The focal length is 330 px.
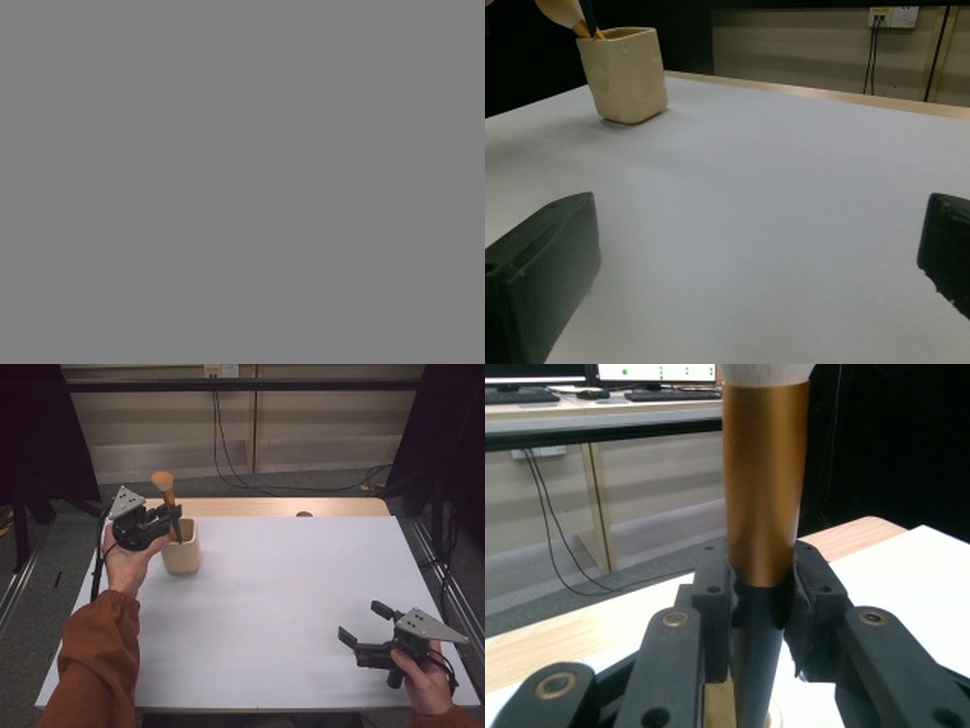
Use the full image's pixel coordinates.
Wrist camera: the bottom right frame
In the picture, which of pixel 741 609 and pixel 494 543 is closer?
pixel 741 609

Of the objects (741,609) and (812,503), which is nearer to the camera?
(741,609)

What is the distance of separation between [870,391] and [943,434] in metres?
0.35

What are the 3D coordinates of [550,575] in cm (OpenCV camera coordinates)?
(-77.9, 13.1, 143.8)

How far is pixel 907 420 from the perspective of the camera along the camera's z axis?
43.76 inches

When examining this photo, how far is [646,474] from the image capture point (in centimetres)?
144.6

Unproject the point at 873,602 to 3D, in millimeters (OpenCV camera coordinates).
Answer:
(182, 71, 408)

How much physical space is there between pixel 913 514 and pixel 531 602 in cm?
150.0

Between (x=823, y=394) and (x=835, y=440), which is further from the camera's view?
(x=835, y=440)

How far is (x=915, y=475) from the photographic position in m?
1.12

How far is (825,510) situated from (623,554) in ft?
3.30

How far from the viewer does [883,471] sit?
4.075ft

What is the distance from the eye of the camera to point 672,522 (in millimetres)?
1776

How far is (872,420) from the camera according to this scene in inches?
49.06

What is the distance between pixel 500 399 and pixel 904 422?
141.6 cm

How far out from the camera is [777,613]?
0.09 metres

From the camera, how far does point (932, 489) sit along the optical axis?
3.519 feet

